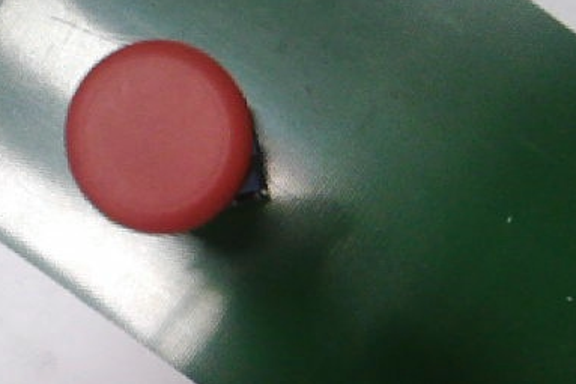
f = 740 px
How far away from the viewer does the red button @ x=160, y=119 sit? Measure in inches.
4.6 in
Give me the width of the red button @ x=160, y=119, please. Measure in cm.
3.0 cm
